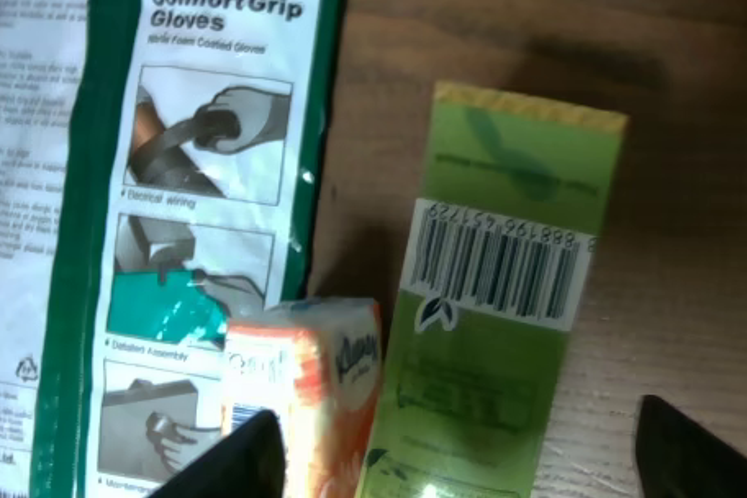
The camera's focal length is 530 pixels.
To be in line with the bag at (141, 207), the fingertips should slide 10cm to the left.
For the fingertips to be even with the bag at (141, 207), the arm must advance 9cm.
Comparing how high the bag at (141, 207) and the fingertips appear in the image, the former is higher.
